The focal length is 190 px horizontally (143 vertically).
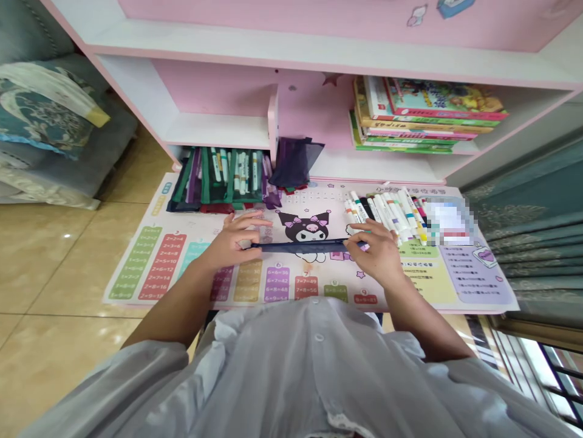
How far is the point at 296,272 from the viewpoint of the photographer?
0.393 metres

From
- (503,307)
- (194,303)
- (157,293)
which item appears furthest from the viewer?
(503,307)

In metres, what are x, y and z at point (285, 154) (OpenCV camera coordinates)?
(-0.015, -0.236, 0.522)

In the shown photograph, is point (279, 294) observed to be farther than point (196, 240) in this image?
No

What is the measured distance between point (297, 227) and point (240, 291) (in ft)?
0.695

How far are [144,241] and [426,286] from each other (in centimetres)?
61.6

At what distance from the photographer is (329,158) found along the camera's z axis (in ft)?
1.860

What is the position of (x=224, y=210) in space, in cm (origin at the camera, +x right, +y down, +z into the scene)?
(-15.6, -2.7, 44.0)

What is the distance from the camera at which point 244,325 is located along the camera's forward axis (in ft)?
0.787

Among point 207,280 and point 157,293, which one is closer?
point 207,280

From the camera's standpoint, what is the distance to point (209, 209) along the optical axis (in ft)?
1.415

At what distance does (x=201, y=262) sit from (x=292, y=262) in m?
0.182

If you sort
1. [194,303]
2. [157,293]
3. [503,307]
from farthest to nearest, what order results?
[503,307], [157,293], [194,303]

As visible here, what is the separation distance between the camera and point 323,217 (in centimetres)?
46.6

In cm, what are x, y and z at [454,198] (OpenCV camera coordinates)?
(45.5, -7.6, 52.7)

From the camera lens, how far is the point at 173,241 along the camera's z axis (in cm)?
40.8

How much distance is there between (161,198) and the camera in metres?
0.456

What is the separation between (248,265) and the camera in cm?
39.3

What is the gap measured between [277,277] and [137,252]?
0.985 feet

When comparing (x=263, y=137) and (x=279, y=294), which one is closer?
(x=279, y=294)

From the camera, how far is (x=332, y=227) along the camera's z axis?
454 millimetres

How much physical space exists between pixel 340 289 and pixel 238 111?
60.2 cm

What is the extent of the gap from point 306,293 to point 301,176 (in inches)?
13.82
